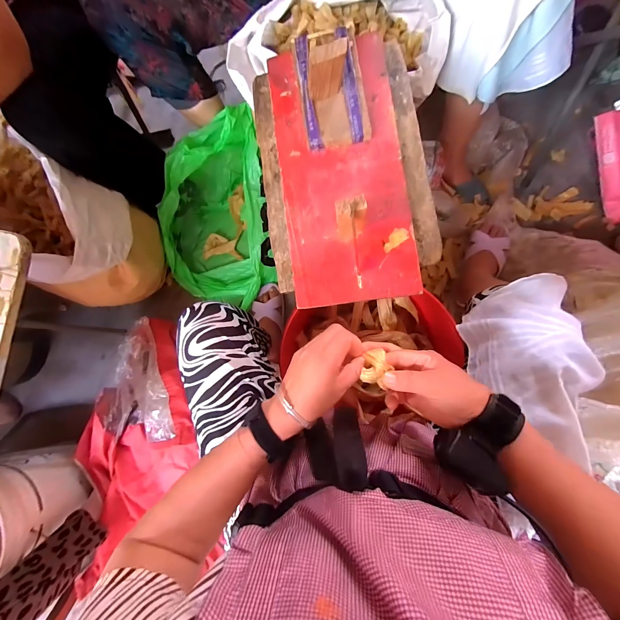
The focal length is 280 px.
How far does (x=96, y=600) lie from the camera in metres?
0.206

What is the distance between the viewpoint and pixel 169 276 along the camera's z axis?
893 millimetres

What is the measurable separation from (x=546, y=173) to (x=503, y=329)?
69.7 cm

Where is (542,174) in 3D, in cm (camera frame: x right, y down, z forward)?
(63.8, -37.1, 78.2)

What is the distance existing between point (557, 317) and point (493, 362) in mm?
89

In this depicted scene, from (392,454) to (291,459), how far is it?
12.7 centimetres

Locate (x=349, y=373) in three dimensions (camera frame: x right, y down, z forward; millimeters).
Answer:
(43, 70, 311)

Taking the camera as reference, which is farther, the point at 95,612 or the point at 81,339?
the point at 81,339

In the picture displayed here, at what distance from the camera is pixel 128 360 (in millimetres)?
834

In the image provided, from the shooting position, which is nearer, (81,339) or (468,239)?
(468,239)

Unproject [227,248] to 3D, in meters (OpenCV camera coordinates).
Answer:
(-0.249, -0.185, 0.861)

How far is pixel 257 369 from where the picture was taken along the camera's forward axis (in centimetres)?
42.4

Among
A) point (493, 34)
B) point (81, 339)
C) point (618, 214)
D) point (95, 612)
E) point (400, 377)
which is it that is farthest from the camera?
point (81, 339)

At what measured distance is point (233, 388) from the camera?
1.297 feet

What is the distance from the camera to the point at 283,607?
0.599 feet

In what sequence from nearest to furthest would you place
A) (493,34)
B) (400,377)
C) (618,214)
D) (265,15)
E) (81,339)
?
1. (400,377)
2. (493,34)
3. (265,15)
4. (618,214)
5. (81,339)

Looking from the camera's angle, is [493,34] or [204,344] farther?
[493,34]

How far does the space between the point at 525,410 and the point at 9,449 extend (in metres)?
1.316

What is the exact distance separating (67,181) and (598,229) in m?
1.226

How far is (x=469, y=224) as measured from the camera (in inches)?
29.07

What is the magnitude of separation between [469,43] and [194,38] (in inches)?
19.88

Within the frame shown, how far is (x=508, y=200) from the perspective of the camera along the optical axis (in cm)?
76.7

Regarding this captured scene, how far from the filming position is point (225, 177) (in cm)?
82.2
